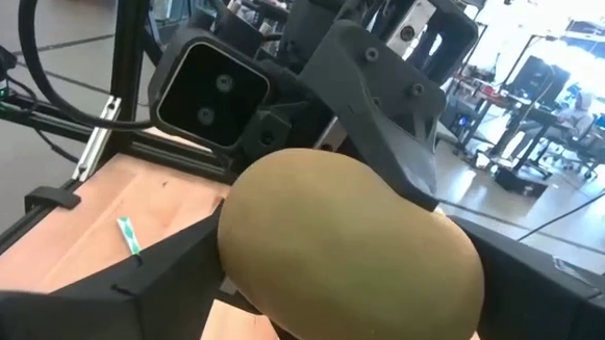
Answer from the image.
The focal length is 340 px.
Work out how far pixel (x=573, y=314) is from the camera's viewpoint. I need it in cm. Pixel (x=573, y=314) sits about 5.8 centimeters away.
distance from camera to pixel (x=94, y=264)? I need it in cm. Estimated at 42.4 centimeters.
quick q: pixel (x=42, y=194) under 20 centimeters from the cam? No.
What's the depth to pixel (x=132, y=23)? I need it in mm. It's 521 millimeters away.
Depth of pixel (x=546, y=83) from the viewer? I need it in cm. The depth is 383.5 centimeters.
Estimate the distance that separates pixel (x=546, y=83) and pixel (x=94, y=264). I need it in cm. 474.9 centimeters
